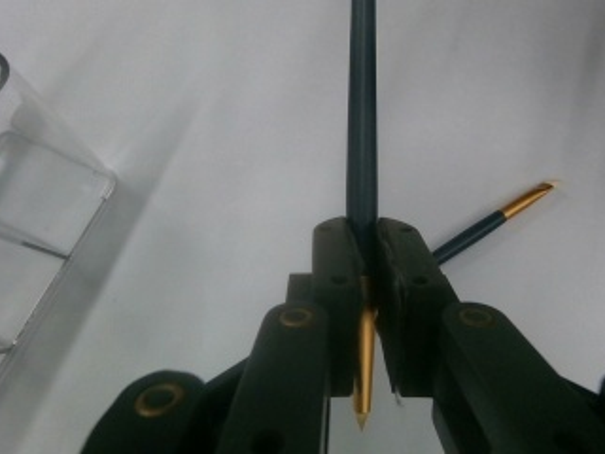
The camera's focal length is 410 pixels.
depth of the pencil @ (362,114)
(in cm) A rough figure will do. Reply in plain English.
The pencil @ (362,114) appears at a camera distance of 9 cm.
depth of the spot at pixel (195,86)
(in cm) A rough figure will do. Reply in plain English.
The spot at pixel (195,86) appears at a camera distance of 21 cm.
depth of the spot at pixel (233,84)
(in cm) A rough figure will do. Reply in plain English.
The spot at pixel (233,84) appears at a camera distance of 21 cm.
depth of the spot at pixel (585,235)
(in cm) A rough figure will do. Reply in plain English.
The spot at pixel (585,235) appears at a camera distance of 21 cm.
depth of the spot at pixel (356,239)
(in cm) A rough figure will do. Reply in plain English.
The spot at pixel (356,239) appears at a camera distance of 9 cm.
depth of the spot at pixel (167,279)
(in cm) A rough figure will do. Reply in plain English.
The spot at pixel (167,279) appears at a camera distance of 19 cm.
What distance separates the spot at pixel (524,318) from the camera? (in cm) A rough figure will do. Reply in plain English.
The camera's distance to the spot at pixel (524,318) comes out to 20 cm.
